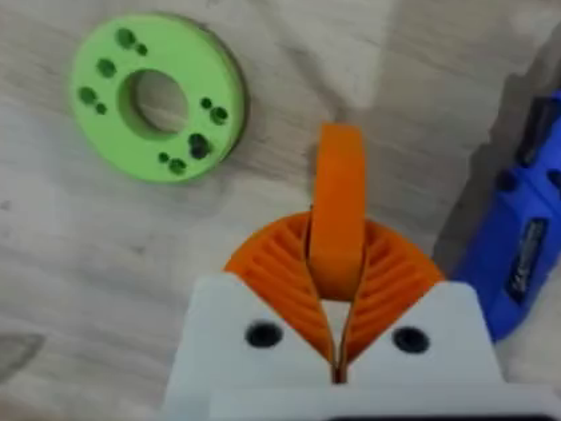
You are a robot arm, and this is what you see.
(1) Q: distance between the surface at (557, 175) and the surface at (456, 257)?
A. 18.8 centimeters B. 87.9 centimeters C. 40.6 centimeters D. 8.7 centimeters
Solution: D. 8.7 centimeters
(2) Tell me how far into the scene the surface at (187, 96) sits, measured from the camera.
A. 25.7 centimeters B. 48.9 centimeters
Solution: A. 25.7 centimeters
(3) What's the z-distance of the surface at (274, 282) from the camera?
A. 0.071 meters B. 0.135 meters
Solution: B. 0.135 meters
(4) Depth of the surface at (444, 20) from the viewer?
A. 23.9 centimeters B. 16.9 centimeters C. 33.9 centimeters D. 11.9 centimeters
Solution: A. 23.9 centimeters
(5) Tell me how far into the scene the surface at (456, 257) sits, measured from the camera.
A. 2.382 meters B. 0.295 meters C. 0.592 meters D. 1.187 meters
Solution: B. 0.295 meters
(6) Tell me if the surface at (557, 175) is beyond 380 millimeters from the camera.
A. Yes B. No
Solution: B. No
